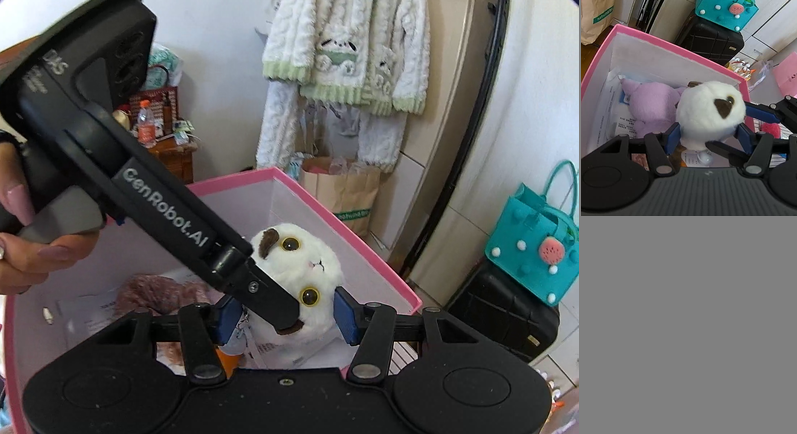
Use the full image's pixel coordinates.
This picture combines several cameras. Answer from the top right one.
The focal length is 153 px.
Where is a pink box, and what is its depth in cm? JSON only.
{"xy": [675, 48], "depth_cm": 18.2}
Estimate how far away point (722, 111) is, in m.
0.140
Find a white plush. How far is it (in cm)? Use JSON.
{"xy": [710, 111], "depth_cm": 13.9}
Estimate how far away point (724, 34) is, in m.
0.790
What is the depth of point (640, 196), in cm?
3.9
